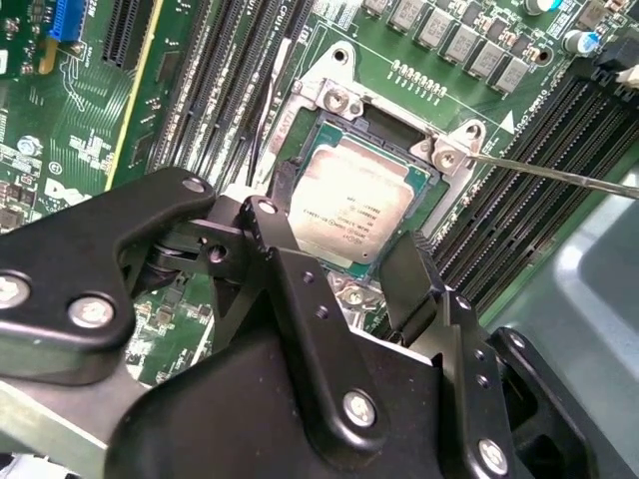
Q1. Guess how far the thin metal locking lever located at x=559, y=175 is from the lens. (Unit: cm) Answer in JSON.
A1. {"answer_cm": 10.5}

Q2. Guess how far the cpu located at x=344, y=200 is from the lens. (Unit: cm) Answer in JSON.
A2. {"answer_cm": 15.2}

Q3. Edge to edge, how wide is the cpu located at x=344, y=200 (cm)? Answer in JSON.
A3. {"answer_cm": 4.3}

